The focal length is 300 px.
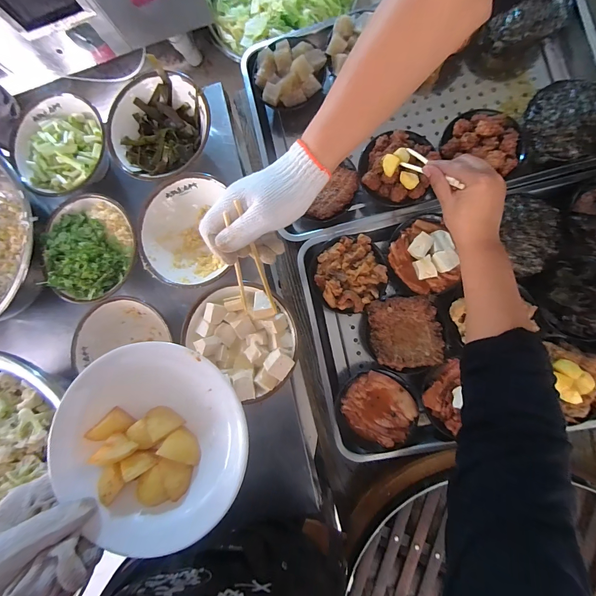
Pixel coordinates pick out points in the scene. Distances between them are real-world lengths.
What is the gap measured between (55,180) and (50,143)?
0.062m

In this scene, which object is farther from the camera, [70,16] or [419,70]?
[70,16]

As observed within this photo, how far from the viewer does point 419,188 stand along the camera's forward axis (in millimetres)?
489

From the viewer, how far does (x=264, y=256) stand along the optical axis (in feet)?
1.152

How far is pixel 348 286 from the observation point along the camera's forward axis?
1.679ft

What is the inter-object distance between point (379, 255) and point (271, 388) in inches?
11.00

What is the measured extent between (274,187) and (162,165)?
31.9cm

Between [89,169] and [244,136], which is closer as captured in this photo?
[89,169]

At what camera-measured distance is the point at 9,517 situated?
24.1 centimetres

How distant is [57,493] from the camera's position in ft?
0.846

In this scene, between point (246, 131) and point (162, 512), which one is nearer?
point (162, 512)

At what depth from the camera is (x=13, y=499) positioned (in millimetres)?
250

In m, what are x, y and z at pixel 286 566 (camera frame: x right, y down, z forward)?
(-0.015, 0.365, 0.412)

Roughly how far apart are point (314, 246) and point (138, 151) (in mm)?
346

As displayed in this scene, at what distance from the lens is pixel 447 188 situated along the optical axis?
1.224 feet

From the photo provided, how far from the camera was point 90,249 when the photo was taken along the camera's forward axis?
1.614 ft

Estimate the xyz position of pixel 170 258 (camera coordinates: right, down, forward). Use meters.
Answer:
(-0.223, -0.070, 0.525)

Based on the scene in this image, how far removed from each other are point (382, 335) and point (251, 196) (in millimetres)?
319

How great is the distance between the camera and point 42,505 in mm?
248

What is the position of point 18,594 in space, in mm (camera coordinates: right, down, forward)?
(-197, 209, 213)

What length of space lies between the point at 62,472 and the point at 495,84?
0.807 meters

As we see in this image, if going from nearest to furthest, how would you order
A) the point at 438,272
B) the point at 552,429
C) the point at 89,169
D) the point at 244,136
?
the point at 552,429 < the point at 438,272 < the point at 89,169 < the point at 244,136

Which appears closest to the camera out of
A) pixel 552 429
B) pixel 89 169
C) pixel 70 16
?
pixel 552 429
